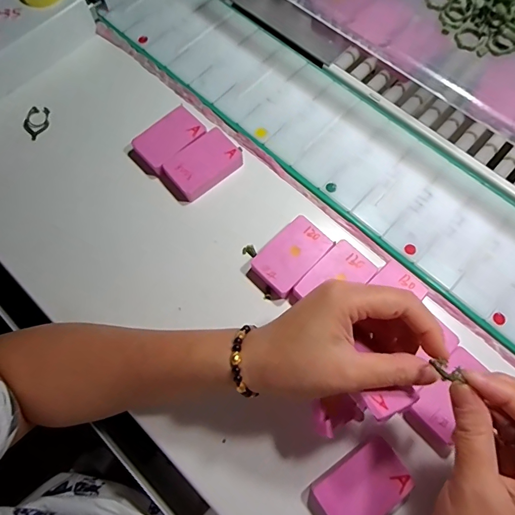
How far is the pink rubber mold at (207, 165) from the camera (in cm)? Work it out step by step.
Endpoints: (169, 190), (233, 143)
Real size ~ 8.1 cm
Size in the image = sqrt((233 - 169)**2 + (190 - 143)**2) = 79 px
Focal length ~ 400 px
Depth = focal length * real size / size in the image = 400 * 8.1 / 79 = 41.0 cm
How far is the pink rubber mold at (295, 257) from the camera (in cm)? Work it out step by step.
Endpoints: (315, 226), (260, 288)
Real size ~ 7.7 cm
Size in the image = sqrt((315 - 260)**2 + (288 - 226)**2) = 83 px
Depth = focal length * real size / size in the image = 400 * 7.7 / 83 = 37.1 cm
